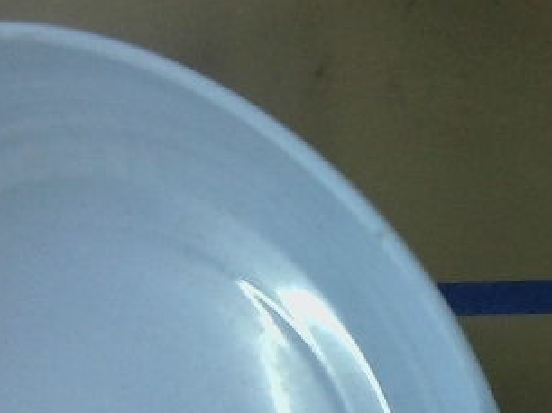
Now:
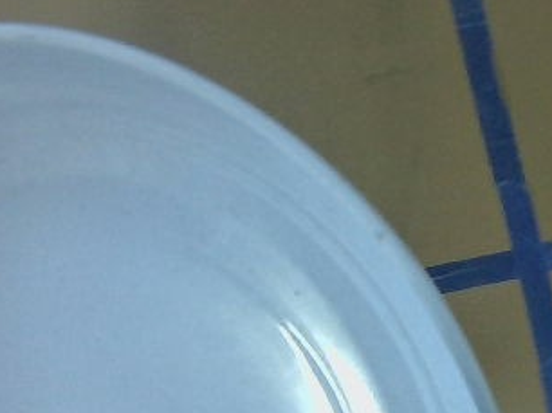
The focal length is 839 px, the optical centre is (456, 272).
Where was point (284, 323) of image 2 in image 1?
moved
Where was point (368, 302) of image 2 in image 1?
moved
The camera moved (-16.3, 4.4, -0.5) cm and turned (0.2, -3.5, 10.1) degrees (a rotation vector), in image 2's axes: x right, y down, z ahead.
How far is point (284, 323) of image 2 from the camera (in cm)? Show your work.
Same point in image 1: it moved, so can't triangulate
Estimated depth ≈ 18.8 cm
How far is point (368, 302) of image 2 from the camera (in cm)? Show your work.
Same point in image 1: it moved, so can't triangulate
Estimated depth ≈ 18.1 cm
